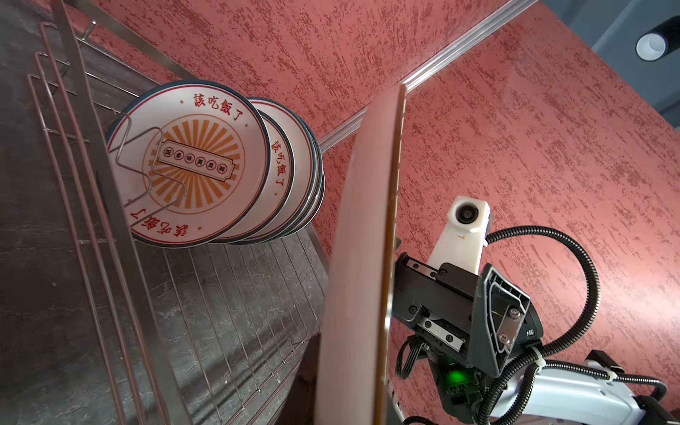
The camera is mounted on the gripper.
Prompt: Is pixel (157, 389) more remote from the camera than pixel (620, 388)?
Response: No

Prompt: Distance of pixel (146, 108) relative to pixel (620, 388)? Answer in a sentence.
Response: I'd say 56.9 centimetres.

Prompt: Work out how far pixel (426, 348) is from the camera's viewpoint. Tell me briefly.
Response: 22.1 centimetres or so.

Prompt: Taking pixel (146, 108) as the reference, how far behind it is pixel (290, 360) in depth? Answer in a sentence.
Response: The gap is 12.1 centimetres.

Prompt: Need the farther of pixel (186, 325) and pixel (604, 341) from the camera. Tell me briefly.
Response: Probably pixel (604, 341).

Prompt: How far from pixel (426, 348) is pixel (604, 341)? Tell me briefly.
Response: Looks like 69.1 centimetres.

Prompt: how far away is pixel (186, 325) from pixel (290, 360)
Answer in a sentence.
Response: I get 18.8 centimetres.

